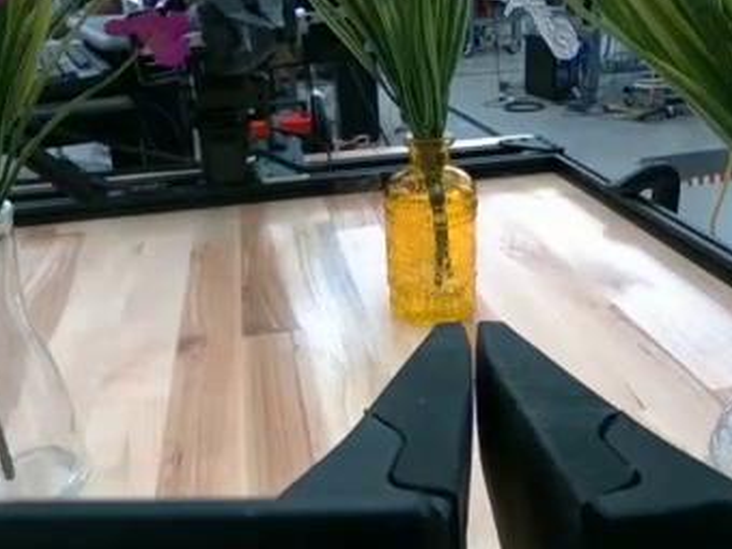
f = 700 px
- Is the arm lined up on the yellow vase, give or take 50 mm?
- No.
